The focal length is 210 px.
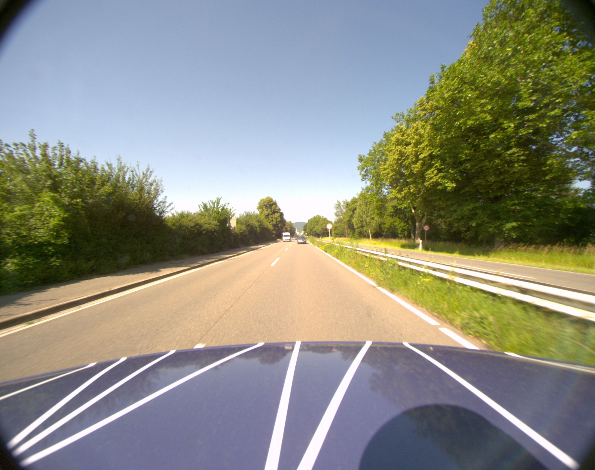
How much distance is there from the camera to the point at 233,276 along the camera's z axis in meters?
8.89

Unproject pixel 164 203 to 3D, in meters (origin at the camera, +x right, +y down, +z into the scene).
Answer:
(-7.65, -1.92, 11.87)

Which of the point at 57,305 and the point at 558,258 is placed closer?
the point at 57,305

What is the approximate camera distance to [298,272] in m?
9.62

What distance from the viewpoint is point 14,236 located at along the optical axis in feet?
20.9

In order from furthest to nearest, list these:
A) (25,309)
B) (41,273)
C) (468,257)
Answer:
(468,257) → (41,273) → (25,309)

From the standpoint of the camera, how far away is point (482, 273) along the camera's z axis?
9.53 metres

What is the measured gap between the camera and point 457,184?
16.2 meters

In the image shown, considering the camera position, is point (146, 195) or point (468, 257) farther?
point (468, 257)

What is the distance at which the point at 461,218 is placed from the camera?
16546 mm

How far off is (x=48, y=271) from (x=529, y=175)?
23.5 meters

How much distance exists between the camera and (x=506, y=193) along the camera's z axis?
615 inches

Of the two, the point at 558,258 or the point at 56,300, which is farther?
the point at 558,258

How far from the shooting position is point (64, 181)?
791 centimetres

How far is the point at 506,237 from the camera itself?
1500cm

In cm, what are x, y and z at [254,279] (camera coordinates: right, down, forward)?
(-174, 165, 817)

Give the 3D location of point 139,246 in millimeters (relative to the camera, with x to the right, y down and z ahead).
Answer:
(-8389, 479, 11047)

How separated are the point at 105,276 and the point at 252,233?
28476 mm

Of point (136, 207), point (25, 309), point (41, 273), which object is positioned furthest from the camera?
point (136, 207)

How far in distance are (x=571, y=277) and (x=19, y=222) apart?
21461 mm

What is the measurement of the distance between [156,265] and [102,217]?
12.1ft

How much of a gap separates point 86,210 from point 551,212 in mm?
26317

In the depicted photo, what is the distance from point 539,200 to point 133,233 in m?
26.4
